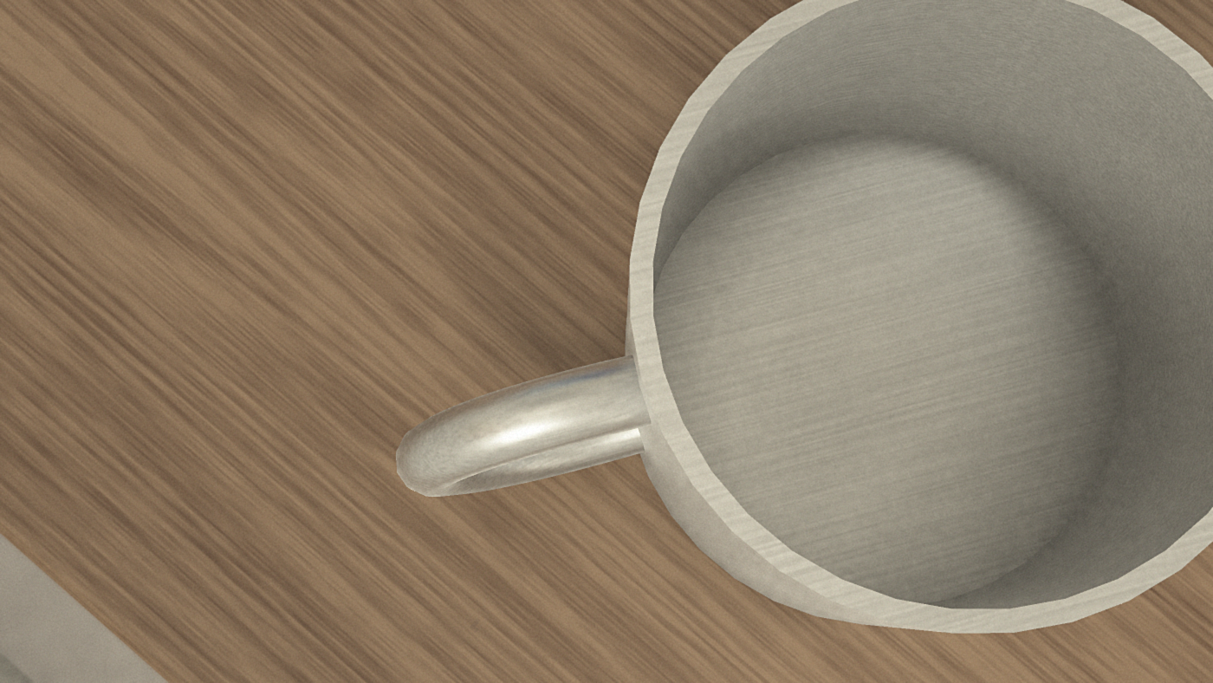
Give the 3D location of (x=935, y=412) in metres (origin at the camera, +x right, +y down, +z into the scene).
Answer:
(0.057, 0.012, 0.301)

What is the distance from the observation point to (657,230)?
0.748 ft

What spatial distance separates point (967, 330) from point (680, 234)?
0.052m

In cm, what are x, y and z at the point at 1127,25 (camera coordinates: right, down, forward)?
(6.9, -4.2, 23.2)

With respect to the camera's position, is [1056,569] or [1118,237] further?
[1118,237]

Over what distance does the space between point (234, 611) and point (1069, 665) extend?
0.143 m

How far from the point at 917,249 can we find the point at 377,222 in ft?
0.313

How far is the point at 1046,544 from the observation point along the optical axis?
0.297m

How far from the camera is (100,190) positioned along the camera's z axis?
12.26 inches

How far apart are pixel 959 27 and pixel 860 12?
20 millimetres

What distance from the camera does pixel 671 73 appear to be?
314mm

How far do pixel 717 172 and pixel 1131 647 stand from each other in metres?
0.108

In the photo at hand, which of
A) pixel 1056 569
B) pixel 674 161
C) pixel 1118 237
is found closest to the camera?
pixel 674 161

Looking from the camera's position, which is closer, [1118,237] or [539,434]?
[539,434]

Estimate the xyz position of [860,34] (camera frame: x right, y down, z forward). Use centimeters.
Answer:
(3.6, -4.4, 24.9)

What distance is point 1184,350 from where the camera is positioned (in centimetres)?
26.7

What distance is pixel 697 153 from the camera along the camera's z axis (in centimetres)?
25.0

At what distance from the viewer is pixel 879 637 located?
0.983 ft

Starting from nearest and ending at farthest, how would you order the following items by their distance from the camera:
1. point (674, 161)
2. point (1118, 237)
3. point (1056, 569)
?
point (674, 161) → point (1056, 569) → point (1118, 237)

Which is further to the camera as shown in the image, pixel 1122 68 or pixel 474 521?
pixel 474 521

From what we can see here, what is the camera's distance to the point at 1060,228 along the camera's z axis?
306 mm

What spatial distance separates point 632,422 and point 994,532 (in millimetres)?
90

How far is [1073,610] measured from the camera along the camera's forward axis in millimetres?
221
